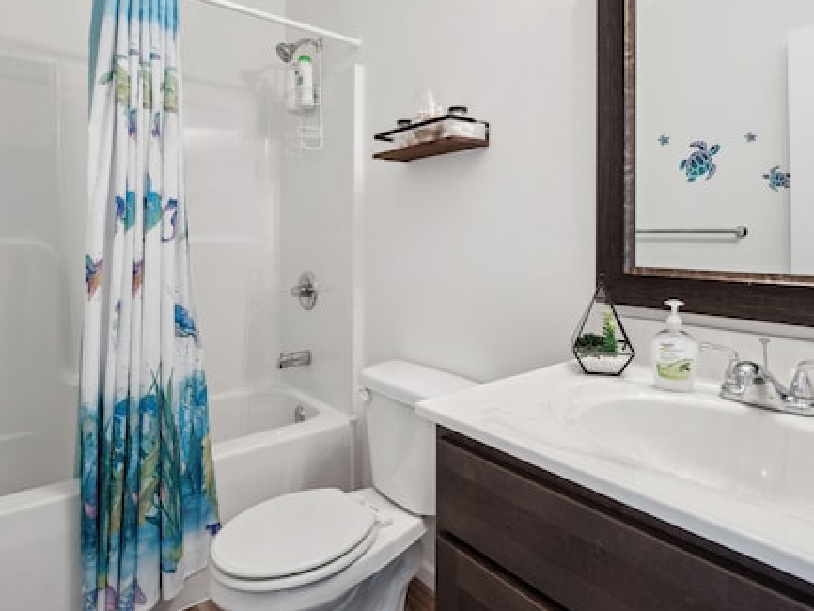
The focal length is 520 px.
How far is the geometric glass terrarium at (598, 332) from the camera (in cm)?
112.0
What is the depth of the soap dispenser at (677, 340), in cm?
99.3
